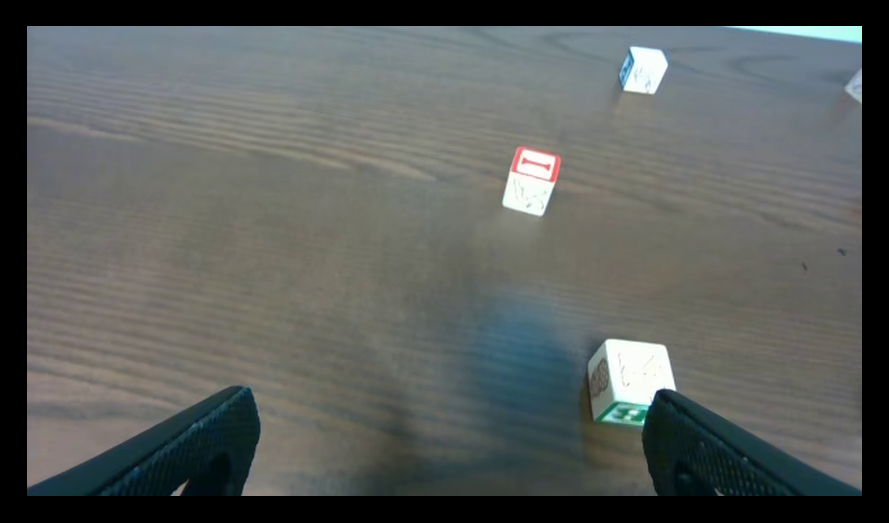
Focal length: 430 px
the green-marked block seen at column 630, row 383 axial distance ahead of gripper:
7.7 cm.
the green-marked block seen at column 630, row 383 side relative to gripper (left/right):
Right.
